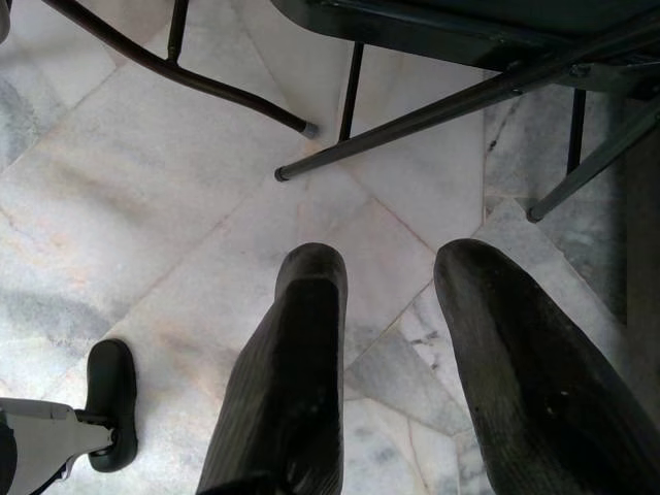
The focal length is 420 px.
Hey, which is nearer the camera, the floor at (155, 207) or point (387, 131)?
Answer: point (387, 131)
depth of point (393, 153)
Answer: approx. 68.6 centimetres
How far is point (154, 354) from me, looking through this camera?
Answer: approx. 65.0 centimetres
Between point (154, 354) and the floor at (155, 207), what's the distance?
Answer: approx. 23.3 centimetres
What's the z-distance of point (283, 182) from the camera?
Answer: approx. 67.9 centimetres
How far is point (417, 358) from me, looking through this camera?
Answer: approx. 65.8 centimetres
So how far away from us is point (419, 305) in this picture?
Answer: approx. 66.5 centimetres
